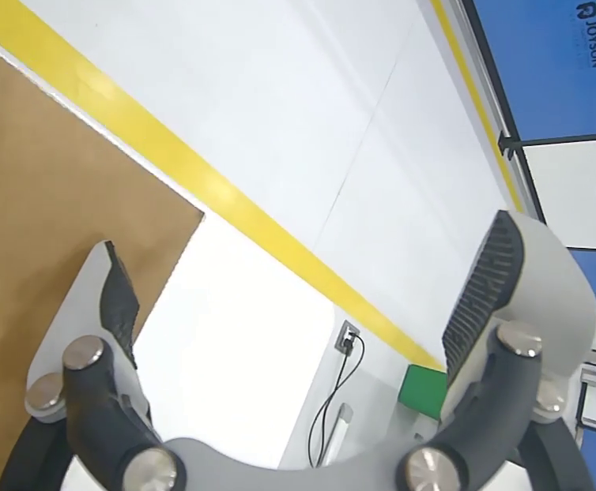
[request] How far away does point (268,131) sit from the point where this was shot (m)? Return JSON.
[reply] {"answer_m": 1.123}
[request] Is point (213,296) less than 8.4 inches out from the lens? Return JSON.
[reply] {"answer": false}
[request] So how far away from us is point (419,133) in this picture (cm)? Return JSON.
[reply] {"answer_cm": 176.5}
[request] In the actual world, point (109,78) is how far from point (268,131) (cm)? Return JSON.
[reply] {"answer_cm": 45.5}
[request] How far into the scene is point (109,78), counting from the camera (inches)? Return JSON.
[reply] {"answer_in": 31.6}
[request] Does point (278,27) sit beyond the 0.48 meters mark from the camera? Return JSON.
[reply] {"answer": true}
